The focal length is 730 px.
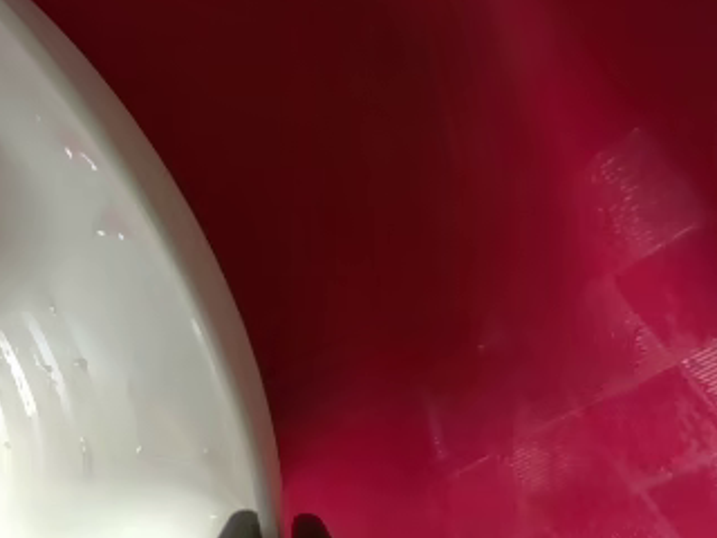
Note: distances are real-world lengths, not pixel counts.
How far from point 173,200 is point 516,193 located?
44mm

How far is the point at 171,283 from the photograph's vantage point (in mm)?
97

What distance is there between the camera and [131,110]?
9.6 cm

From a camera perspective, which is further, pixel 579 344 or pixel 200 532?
pixel 200 532

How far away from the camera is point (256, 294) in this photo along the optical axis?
3.97 inches

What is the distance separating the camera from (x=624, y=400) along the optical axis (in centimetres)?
9.2

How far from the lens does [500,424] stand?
0.097 meters

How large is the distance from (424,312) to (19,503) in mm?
81

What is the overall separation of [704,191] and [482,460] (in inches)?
1.70

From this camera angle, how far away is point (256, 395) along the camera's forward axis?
4.05 inches

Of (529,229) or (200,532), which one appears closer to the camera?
(529,229)

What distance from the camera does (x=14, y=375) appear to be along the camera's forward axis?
0.112 m

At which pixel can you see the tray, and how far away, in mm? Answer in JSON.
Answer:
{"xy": [505, 218], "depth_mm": 89}

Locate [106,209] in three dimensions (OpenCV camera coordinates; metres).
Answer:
(-0.034, -0.008, 0.096)

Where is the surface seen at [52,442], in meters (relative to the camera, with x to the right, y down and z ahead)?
(-0.050, 0.029, 0.114)

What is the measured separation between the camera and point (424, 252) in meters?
0.093

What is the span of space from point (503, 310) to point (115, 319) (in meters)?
0.054
